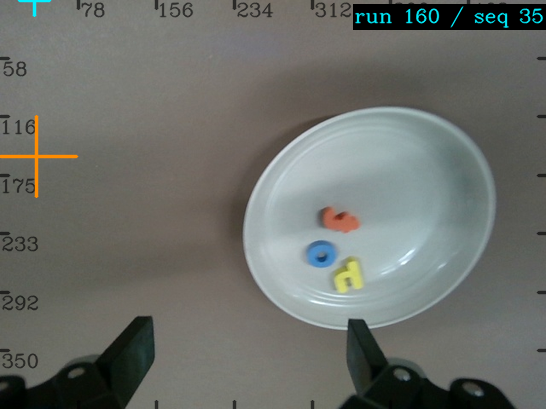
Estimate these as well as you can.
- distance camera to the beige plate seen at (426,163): 258mm
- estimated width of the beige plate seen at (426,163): 196mm
